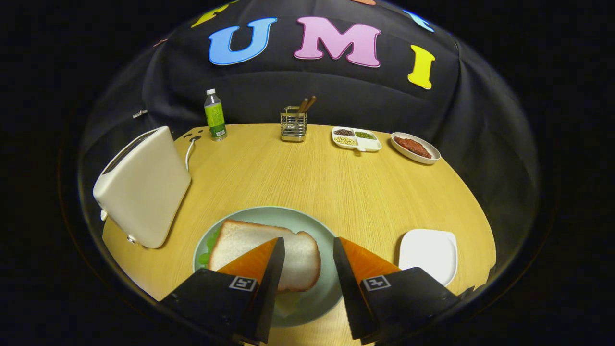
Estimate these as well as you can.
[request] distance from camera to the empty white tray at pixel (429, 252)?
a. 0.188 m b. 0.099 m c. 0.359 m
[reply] a.
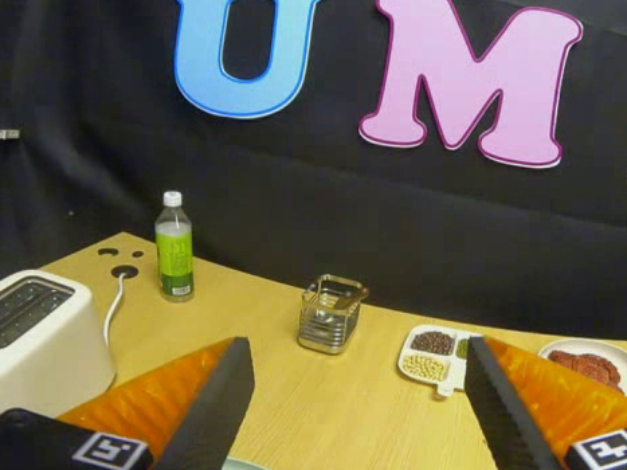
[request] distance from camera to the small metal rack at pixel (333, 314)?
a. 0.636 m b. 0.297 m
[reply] a.
